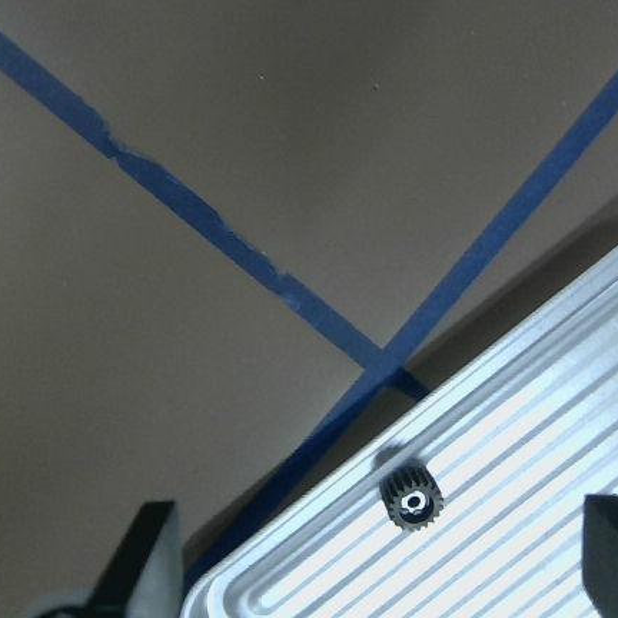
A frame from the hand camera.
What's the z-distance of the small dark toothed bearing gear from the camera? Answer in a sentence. The distance from the camera to the small dark toothed bearing gear is 9.9 inches.
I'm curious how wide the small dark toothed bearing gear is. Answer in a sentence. A gripper closing on the small dark toothed bearing gear needs an opening of about 0.8 inches.
